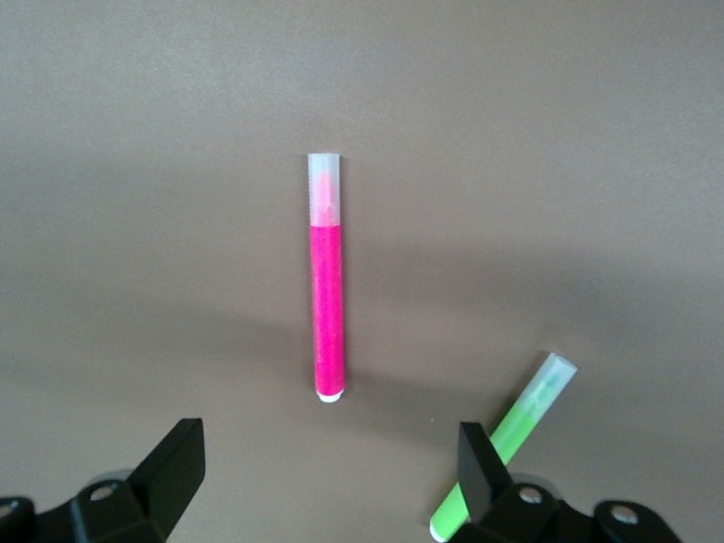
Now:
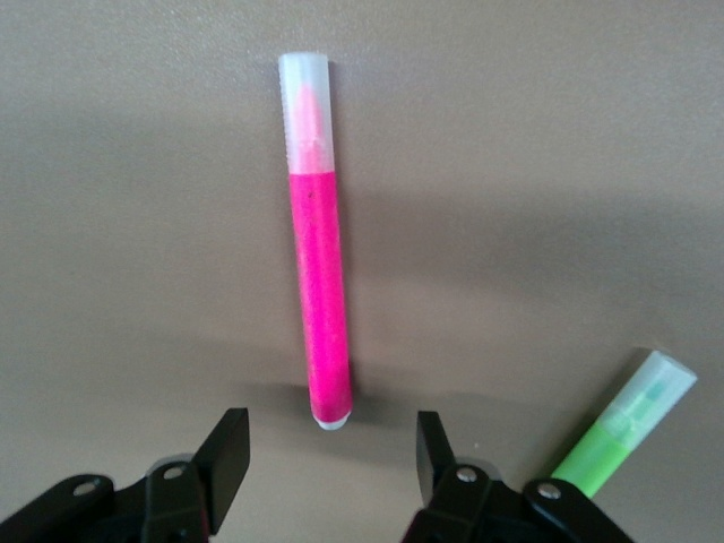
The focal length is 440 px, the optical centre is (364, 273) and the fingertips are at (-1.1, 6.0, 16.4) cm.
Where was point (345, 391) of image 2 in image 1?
[340, 374]
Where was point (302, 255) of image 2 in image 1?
[316, 278]
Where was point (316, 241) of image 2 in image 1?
[326, 270]
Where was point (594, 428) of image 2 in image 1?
[513, 408]
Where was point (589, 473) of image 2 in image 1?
[511, 440]
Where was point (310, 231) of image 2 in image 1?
[322, 263]
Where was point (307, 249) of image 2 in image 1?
[319, 275]
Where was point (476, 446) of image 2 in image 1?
[432, 421]
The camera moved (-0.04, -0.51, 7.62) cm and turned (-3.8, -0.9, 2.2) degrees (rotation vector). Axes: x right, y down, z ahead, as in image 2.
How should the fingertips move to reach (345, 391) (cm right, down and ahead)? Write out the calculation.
In image 1: (340, 374)
Lens distortion: small
Corrected for the turn = (340, 374) rotated by (3.8, 0.9, -2.2) degrees = (350, 344)
Shift in y = 344 - 391 = -47 px
Pixels from centre = 344 - 273 = 71 px
Depth = (focal length · move down - pixels from centre · move ahead) / shift = (440 · (-0.51) - 71 · 7.62) / (-47) = (-224.4 - 541.02) / (-47) = -765.42 / (-47) = 16.3 cm
Right of the camera = (x - centre x) · depth / focal length = (345 - 364) · 16.3 / 440 = -0.7 cm
Down from the camera = (y - centre y) · depth / focal length = (391 - 273) · 16.3 / 440 = 4.4 cm
Offset = (right, down, depth) - fingertips = (-0.7, 4.4, 16.3) - (-1.1, 6.0, 16.4) = (0.4, -1.6, -0.1) cm
Between the fingers? maybe
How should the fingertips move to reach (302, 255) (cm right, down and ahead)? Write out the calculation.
In image 1: (316, 278)
Lens distortion: small
Corrected for the turn = (316, 278) rotated by (3.8, 0.9, -2.2) degrees = (323, 251)
Shift in x = 323 - 302 = 21 px
Pixels from centre = 323 - 364 = -41 px
Depth = (focal length · move right - pixels from centre · move ahead) / shift = (440 · (-0.04) - (-41) · 7.62) / 21 = (-17.6 - (-312.42)) / 21 = 294.82 / 21 = 14.0 cm
Right of the camera = (x - centre x) · depth / focal length = (302 - 364) · 14.0 / 440 = -2.0 cm
Down from the camera = (y - centre y) · depth / focal length = (255 - 273) · 14.0 / 440 = -0.6 cm
Offset = (right, down, depth) - fingertips = (-2.0, -0.6, 14.0) - (-1.1, 6.0, 16.4) = (-0.9, -6.6, -2.4) cm
Between the fingers? no
